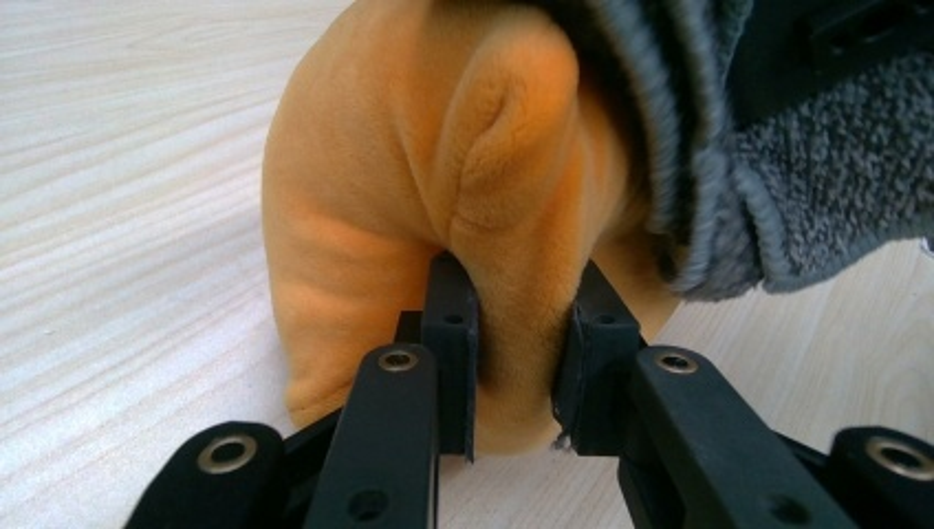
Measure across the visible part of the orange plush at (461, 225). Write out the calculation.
Physical span ≈ 8.5 cm
Edge pixels: (265, 225), (642, 225)
Apparent span = 642 - 265 = 377 px
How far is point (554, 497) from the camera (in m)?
0.146
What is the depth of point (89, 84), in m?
0.208
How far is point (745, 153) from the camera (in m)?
0.088
